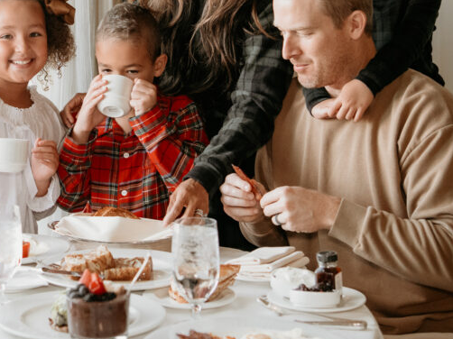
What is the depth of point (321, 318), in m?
1.310
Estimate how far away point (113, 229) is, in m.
1.799
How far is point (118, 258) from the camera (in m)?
1.534
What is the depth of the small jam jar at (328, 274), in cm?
138.9
